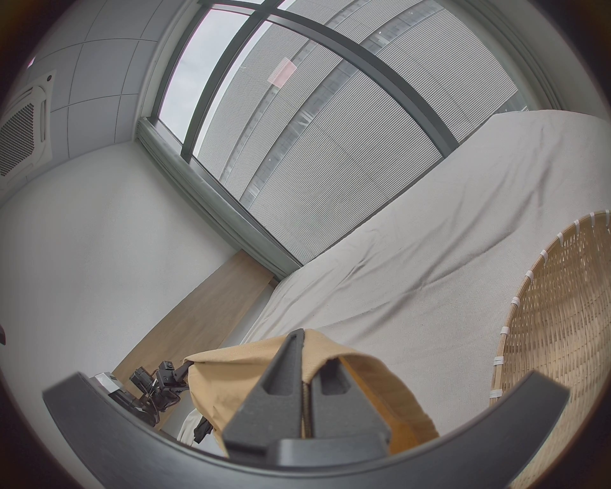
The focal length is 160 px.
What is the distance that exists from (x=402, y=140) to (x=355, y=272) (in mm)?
842

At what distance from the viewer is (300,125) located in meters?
0.948

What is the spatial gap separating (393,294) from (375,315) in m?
0.066

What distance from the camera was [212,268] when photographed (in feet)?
4.018

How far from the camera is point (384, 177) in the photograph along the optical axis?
91.9 centimetres

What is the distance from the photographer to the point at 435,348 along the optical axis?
0.618 ft

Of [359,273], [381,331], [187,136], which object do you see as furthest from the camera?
[187,136]

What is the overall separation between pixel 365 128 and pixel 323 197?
52.3 cm

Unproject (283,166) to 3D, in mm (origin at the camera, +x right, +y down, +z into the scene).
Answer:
(-154, -567, 1122)

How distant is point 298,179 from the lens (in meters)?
1.123

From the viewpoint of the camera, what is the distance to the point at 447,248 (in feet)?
0.994

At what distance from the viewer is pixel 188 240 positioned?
1.213 metres

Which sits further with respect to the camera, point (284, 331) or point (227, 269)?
point (227, 269)

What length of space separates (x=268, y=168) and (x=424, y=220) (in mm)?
1090

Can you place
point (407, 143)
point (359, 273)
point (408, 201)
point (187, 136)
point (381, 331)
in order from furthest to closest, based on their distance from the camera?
point (187, 136), point (407, 143), point (408, 201), point (359, 273), point (381, 331)

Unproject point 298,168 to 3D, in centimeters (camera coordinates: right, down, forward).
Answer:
(-4.6, -53.2, 109.0)

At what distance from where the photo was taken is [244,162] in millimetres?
1214

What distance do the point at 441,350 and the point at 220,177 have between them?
1.730 metres

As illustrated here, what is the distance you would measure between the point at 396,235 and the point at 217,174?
60.34 inches

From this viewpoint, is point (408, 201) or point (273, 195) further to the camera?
point (273, 195)

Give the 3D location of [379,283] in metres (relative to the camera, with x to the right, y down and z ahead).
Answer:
(0.208, 0.107, 0.427)

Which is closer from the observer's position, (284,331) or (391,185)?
(284,331)

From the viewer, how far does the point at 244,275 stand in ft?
4.316
